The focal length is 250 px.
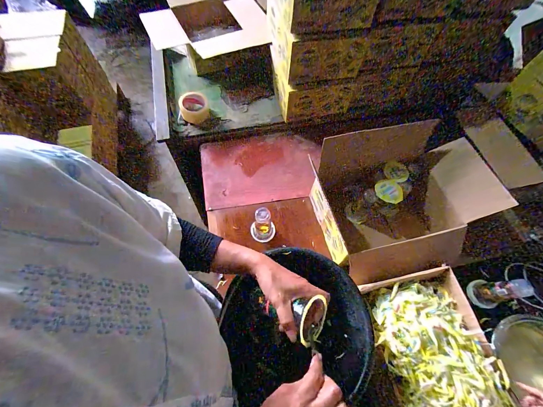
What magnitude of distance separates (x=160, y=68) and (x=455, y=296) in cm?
111.0

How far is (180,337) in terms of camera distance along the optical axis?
237 mm

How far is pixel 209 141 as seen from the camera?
88.2 cm

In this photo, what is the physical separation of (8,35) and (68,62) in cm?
29.2

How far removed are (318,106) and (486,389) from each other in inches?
32.87

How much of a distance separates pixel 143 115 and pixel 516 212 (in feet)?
6.96

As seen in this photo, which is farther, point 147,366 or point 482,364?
point 482,364

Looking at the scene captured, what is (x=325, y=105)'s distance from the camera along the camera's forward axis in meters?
0.88

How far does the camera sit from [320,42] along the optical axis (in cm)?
68.4

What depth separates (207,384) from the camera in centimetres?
24.5

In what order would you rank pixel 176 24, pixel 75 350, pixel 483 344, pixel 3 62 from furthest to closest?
pixel 3 62 > pixel 176 24 > pixel 483 344 > pixel 75 350

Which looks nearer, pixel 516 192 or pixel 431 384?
pixel 431 384

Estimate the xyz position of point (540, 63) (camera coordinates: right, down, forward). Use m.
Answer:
(0.751, -0.392, 0.694)

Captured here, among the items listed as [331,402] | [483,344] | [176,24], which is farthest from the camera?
[176,24]

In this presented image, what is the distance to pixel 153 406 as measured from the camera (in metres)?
0.20

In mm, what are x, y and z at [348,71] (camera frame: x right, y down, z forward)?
(251, -431, 812)

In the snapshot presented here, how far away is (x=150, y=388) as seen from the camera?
0.650 feet

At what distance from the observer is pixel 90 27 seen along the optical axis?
6.567ft

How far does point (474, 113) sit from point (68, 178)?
1068mm

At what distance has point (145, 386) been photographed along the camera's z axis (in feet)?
0.64

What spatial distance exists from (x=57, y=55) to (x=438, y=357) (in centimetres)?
174.9

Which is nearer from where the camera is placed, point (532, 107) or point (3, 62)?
point (532, 107)

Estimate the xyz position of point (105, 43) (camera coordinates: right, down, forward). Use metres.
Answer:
(-1.371, -1.319, 2.052)
